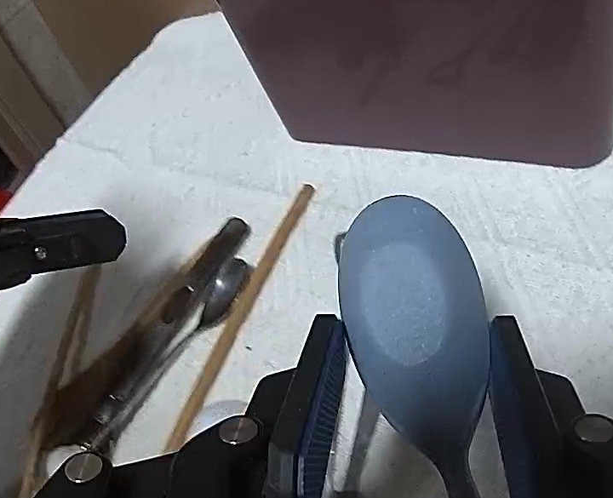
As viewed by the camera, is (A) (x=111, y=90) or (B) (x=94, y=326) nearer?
(B) (x=94, y=326)

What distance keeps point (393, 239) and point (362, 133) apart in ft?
0.504

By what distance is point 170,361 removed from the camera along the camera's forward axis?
23.2 cm

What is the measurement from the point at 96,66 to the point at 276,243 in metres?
0.560

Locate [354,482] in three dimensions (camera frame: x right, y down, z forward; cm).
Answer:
(1.3, 8.0, 16.7)

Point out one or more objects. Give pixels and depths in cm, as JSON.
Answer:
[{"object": "purple divided caddy", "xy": [451, 62], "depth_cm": 19.3}, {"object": "blue spoon", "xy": [413, 309], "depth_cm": 10.8}]

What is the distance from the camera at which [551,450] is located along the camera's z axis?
7.0 cm

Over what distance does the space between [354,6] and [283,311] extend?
5.12 inches

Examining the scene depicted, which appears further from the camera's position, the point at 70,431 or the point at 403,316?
the point at 70,431

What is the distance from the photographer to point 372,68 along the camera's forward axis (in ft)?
0.715

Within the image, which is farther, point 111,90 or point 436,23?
point 111,90

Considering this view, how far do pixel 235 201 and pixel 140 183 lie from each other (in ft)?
0.288

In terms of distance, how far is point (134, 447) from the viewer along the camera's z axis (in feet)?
0.693

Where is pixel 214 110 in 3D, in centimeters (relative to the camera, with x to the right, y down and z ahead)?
(-6.5, -9.3, 35.0)

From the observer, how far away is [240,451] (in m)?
0.077

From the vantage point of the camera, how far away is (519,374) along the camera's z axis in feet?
0.291

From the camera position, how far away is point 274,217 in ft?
0.860

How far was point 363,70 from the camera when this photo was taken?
222 millimetres
